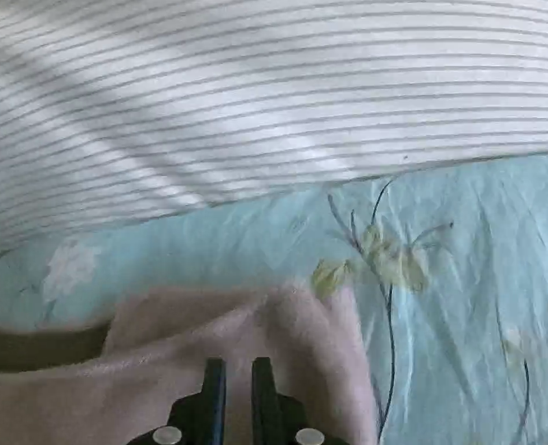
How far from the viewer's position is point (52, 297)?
0.263m

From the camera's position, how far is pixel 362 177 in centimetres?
25.2

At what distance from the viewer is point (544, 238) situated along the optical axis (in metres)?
0.174

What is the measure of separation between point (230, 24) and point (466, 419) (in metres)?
0.258

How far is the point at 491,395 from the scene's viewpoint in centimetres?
13.0

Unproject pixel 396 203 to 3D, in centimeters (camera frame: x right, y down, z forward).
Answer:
(8.0, -1.4, 22.6)

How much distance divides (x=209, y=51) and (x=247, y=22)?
0.032m

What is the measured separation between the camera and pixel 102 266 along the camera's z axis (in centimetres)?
27.1

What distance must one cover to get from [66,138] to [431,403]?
0.310m

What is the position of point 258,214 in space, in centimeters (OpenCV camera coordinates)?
(-1.1, -0.6, 25.8)

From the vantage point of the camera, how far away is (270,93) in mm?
239

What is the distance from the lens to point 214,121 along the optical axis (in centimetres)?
25.1

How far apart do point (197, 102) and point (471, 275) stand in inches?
8.19

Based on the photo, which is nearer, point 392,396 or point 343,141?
point 392,396

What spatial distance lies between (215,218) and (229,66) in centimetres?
11.2

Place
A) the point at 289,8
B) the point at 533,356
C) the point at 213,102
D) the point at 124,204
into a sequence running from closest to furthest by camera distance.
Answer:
the point at 533,356, the point at 289,8, the point at 213,102, the point at 124,204

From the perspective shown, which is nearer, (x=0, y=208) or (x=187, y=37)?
(x=187, y=37)

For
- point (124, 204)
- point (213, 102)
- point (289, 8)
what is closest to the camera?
point (289, 8)

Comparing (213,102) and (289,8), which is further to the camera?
(213,102)

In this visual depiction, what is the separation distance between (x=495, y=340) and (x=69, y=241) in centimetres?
33.7

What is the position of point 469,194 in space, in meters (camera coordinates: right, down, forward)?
(0.129, -0.023, 0.213)

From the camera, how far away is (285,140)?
0.258m

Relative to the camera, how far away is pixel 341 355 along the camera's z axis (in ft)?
0.461
